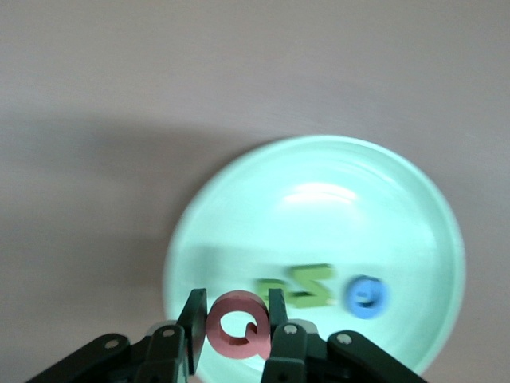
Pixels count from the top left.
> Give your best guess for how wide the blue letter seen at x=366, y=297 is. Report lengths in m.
0.031 m.
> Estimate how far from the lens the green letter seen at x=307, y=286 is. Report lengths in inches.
8.5 in.
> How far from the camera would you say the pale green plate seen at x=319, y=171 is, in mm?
205 mm.
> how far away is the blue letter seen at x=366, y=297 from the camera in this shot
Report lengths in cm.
22.2 cm.
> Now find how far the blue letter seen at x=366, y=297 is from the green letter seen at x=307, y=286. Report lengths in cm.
4.6 cm.
